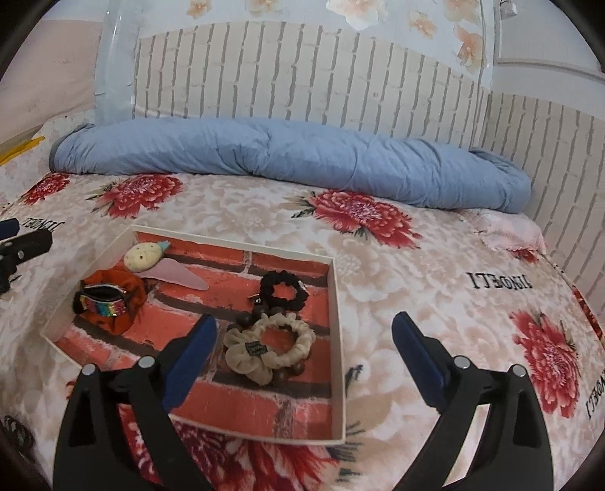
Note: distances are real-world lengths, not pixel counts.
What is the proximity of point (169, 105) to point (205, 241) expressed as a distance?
3.201 ft

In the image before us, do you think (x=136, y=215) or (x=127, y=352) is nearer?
(x=127, y=352)

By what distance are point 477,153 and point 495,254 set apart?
590 mm

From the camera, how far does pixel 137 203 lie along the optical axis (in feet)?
1.430

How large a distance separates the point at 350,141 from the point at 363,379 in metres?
0.652

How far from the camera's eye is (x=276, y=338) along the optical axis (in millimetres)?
239

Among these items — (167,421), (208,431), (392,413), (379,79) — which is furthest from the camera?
(379,79)

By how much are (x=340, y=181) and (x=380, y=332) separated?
0.456 m

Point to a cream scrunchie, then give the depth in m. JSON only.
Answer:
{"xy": [265, 347], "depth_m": 0.194}

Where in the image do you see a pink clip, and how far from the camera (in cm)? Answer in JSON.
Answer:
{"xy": [178, 275], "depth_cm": 26.6}

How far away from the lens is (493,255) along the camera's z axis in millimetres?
484

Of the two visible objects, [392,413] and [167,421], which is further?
[392,413]

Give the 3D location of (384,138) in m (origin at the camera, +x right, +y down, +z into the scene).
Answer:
(0.281, -0.378, 0.709)

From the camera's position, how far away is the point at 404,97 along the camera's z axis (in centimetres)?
83.3

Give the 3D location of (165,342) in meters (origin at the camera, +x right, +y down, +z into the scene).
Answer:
(-0.148, 0.101, 0.203)

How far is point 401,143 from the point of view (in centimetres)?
68.9

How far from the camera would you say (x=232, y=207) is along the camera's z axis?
0.467 metres

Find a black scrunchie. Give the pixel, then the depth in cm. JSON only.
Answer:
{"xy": [283, 291], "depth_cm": 30.0}

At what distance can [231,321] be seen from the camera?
0.247 meters

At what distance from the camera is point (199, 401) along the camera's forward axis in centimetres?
16.3
